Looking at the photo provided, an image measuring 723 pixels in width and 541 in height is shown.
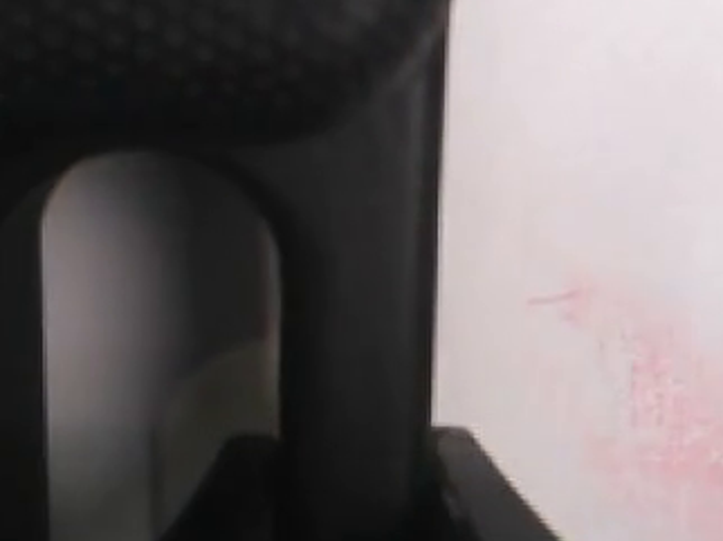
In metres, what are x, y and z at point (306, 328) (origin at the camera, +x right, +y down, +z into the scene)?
(-0.005, 0.005, 0.092)

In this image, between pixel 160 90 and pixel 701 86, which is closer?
pixel 160 90

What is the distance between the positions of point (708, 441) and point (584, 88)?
0.156 feet

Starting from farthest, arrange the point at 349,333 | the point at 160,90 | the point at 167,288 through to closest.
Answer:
the point at 167,288 → the point at 349,333 → the point at 160,90

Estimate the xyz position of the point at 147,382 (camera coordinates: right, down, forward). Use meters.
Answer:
(-0.026, 0.013, 0.132)

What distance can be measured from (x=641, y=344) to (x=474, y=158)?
31 mm

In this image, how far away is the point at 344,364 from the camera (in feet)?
0.304

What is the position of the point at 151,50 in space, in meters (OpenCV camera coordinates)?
(-0.013, -0.014, 0.068)

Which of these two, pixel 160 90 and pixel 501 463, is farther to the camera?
pixel 501 463

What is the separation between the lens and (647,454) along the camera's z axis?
0.140 m

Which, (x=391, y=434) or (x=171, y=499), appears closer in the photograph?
(x=391, y=434)

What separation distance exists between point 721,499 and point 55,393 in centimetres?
8.4

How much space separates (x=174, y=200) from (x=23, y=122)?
0.186ft

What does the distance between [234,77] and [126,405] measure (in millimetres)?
72

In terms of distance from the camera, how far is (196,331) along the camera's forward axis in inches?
5.14

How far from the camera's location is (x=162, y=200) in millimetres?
126

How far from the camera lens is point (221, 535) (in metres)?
0.092

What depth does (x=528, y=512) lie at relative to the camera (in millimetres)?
97

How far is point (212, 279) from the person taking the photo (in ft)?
0.424

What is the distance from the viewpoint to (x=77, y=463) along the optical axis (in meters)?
0.133

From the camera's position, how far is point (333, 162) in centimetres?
8.6

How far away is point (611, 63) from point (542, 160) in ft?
0.044

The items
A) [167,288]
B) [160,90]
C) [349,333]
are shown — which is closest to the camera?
[160,90]
